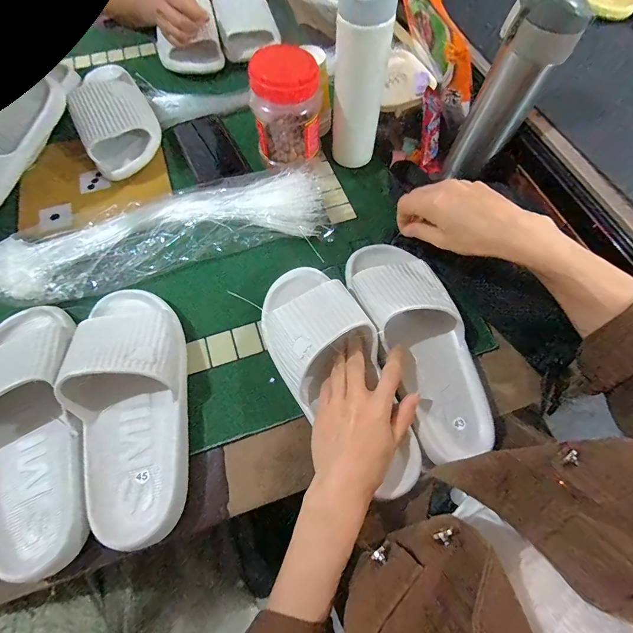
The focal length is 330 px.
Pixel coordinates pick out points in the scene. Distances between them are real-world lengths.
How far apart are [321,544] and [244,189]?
42.1 cm

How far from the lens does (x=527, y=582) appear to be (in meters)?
0.200

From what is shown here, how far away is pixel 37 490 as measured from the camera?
0.307m

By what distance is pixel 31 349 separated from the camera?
1.123 feet

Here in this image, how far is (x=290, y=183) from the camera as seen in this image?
0.453 m

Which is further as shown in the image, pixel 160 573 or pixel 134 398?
pixel 160 573

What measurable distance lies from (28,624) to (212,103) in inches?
28.26

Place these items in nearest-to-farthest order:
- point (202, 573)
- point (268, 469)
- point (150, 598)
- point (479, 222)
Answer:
point (479, 222), point (268, 469), point (150, 598), point (202, 573)

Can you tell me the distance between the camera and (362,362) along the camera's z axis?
0.348m

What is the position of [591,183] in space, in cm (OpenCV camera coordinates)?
(30.6, -14.8, 37.0)

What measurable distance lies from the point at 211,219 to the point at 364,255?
0.216 metres

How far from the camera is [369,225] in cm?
47.1

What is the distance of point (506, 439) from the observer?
1.219ft

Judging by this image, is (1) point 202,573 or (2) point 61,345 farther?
(1) point 202,573

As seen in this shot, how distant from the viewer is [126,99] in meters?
0.502

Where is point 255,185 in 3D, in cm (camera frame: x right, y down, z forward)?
(-8.5, -18.1, 46.0)

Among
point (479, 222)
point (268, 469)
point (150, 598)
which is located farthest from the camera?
point (150, 598)

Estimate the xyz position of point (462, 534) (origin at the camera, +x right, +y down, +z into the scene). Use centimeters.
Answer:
(10.3, 15.3, 23.4)

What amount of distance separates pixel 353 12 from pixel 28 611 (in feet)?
2.228

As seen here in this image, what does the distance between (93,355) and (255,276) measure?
200mm

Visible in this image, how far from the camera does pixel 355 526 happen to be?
277 mm

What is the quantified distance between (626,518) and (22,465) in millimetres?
488

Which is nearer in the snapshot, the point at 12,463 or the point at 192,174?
the point at 12,463
